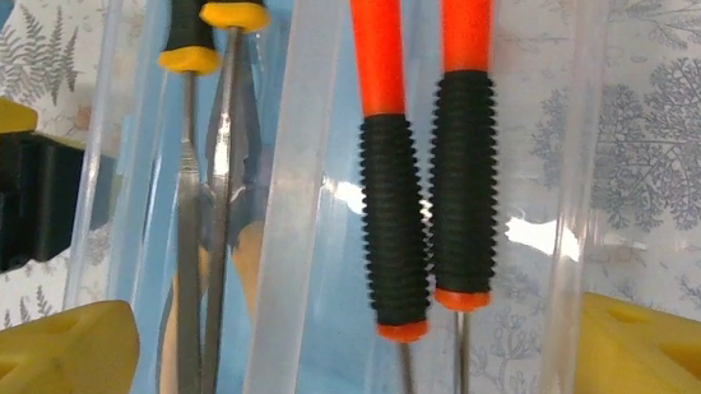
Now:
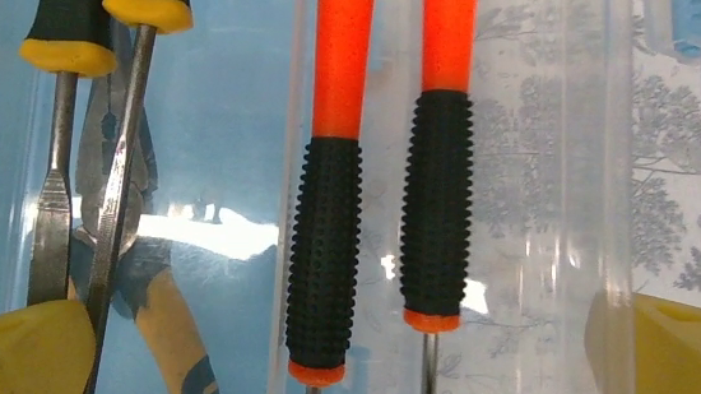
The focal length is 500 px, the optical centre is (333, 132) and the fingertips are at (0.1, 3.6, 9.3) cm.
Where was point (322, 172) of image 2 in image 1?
[376, 146]
